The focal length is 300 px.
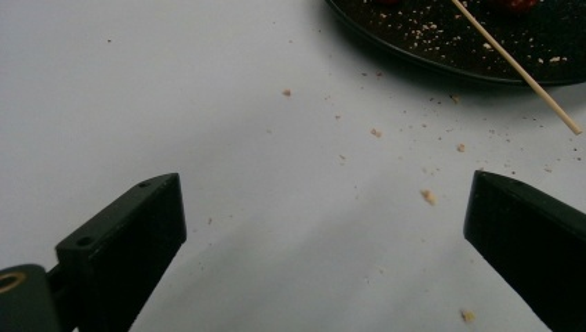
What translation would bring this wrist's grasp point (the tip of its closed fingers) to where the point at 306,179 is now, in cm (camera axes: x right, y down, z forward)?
(-0.4, -0.1, 2.8)

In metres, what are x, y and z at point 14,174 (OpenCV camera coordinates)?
(-0.129, 0.004, 0.137)

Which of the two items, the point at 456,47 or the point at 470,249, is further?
the point at 456,47

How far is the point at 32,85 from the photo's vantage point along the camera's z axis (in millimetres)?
168

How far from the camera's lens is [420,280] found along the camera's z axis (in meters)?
0.12

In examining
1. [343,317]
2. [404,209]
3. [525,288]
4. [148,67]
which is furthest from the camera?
[148,67]

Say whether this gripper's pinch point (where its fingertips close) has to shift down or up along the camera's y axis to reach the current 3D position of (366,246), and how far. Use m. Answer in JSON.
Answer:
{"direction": "down", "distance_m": 0.026}

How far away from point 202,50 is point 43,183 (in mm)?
112

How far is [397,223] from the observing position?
13.1 cm

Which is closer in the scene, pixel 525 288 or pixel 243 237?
pixel 525 288

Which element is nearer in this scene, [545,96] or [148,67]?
[545,96]

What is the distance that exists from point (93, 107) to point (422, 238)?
17.8cm

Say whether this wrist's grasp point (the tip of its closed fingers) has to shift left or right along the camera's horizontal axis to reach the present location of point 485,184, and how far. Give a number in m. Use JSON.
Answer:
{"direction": "right", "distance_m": 0.044}

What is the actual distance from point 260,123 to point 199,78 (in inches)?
2.00

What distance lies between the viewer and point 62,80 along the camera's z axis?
0.17m

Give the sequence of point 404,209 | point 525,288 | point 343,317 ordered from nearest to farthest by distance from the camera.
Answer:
point 525,288 < point 343,317 < point 404,209

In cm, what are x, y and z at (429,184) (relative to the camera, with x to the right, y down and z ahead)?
(6.4, 0.9, 14.2)

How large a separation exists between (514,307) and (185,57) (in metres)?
0.21

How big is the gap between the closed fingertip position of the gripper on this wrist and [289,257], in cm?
3.2

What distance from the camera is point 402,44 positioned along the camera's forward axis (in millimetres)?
167

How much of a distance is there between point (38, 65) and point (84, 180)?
3.77 inches

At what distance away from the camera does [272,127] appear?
15.7 centimetres

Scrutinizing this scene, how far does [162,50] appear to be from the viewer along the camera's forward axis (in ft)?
0.62

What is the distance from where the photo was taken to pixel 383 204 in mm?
136

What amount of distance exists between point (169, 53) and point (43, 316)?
17.4 centimetres

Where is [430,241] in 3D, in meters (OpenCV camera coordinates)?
(0.058, 0.032, 0.127)

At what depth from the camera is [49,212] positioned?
0.13m
